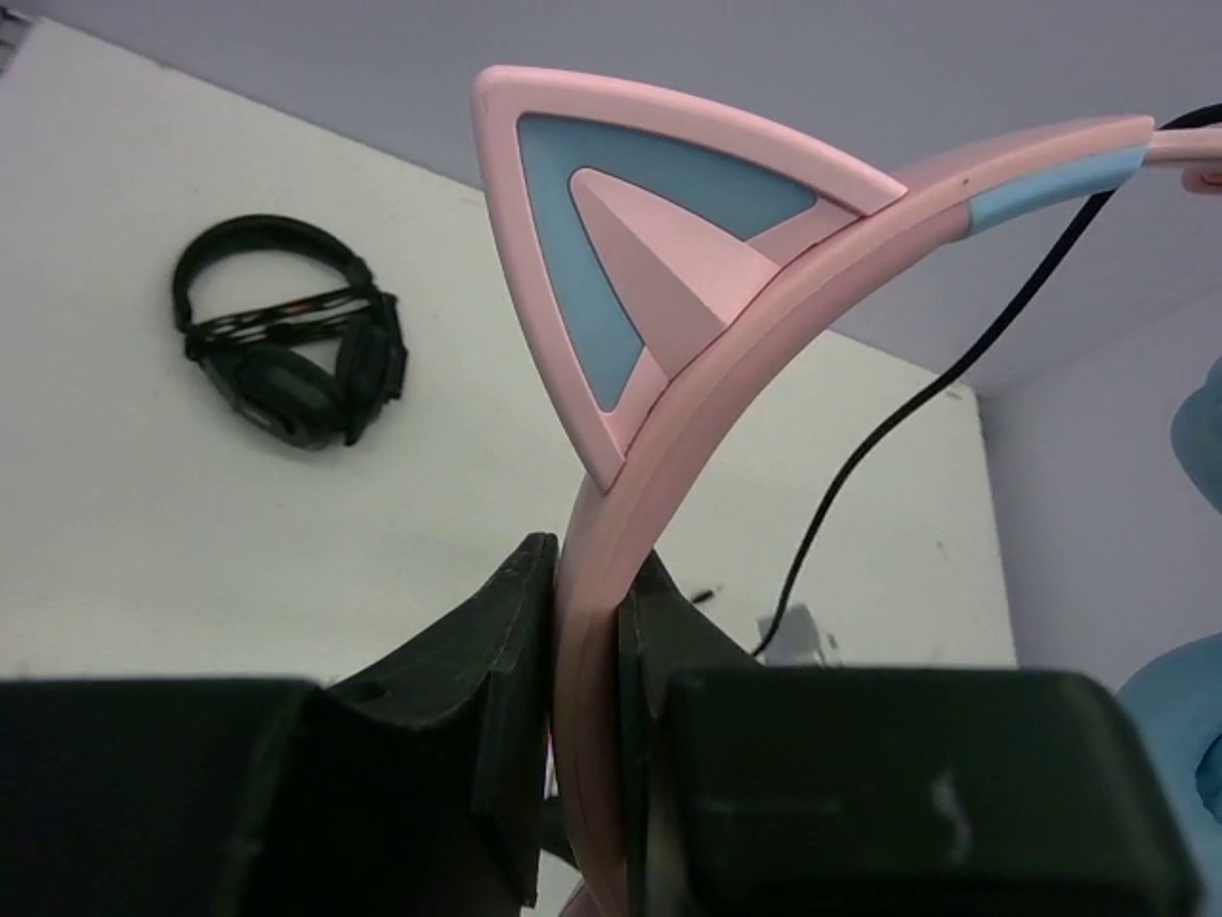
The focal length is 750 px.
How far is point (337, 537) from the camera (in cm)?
57.3
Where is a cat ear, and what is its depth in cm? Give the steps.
Pixel: (646, 205)
Edges: (486, 71), (734, 319)
Size in the image = sqrt((734 - 486)^2 + (319 - 71)^2) = 351 px
Physical size: about 4.4 cm
Distance from the camera = focal length * physical size / size in the image = 750 * 4.4 / 351 = 9.4 cm
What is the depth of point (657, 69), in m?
0.639
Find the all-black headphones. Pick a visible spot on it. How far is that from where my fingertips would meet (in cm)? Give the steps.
Where the fingertips would meet: at (586, 550), depth: about 14.9 cm
All-black headphones: at (308, 405), depth: about 53.3 cm
Forward = object depth - fingertip depth = 53.3 - 14.9 = 38.4 cm
Right of the fingertips: about -21.5 cm
Down from the fingertips: about -6.1 cm
Straight-line distance = sqrt(forward^2 + right^2 + down^2) = sqrt(38.4^2 + (-21.5)^2 + (-6.1)^2) = 44.4 cm
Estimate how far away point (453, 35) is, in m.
0.621
